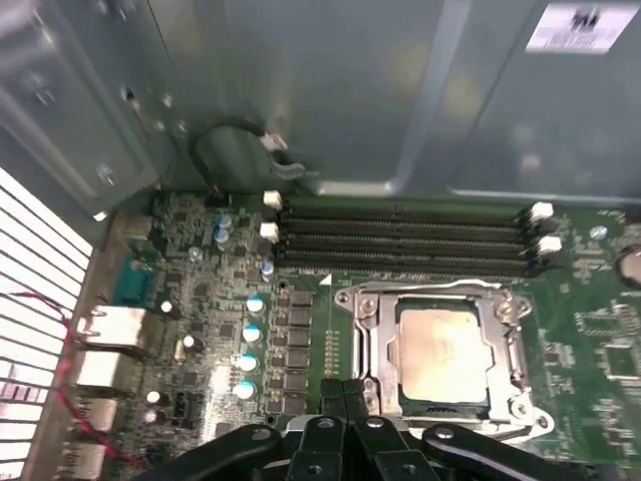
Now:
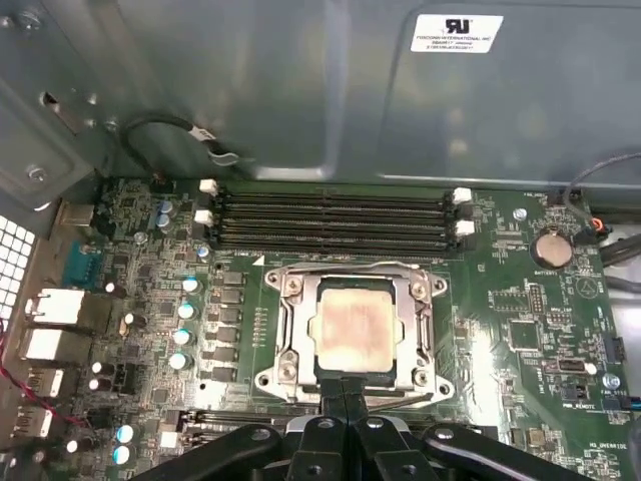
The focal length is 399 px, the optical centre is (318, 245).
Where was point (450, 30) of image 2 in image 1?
[576, 23]
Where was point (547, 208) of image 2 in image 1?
[626, 226]
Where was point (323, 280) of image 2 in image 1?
[399, 300]
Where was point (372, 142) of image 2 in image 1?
[452, 154]
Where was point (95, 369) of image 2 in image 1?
[151, 398]
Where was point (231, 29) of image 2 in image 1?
[338, 22]
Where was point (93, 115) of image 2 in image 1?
[163, 119]
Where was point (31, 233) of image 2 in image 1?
[89, 245]
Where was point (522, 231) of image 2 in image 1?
[603, 250]
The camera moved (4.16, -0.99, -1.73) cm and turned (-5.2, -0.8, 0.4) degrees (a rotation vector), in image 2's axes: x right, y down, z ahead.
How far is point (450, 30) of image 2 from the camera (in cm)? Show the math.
In image 1: (576, 23)
Lens distortion: small
With the camera's turn undone = (576, 23) rotated by (5.2, 0.8, -0.4) degrees = (598, -32)
Shift in x = 598 - 450 = 148 px
Pixels from centre = 598 - 318 = 280 px
Depth = (focal length · move right - pixels from centre · move ahead) / shift = (399 · 4.16 - 280 · (-1.73)) / 148 = (1659.84 - (-484.4)) / 148 = 2144.24 / 148 = 14.5 cm
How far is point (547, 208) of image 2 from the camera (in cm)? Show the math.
In image 1: (626, 226)
Lens distortion: small
With the camera's turn undone = (626, 226) rotated by (5.2, 0.8, -0.4) degrees = (637, 187)
Shift in x = 637 - 547 = 90 px
Pixels from centre = 637 - 318 = 319 px
Depth = (focal length · move right - pixels from centre · move ahead) / shift = (399 · 4.16 - 319 · (-1.73)) / 90 = (1659.84 - (-551.87)) / 90 = 2211.71 / 90 = 24.6 cm
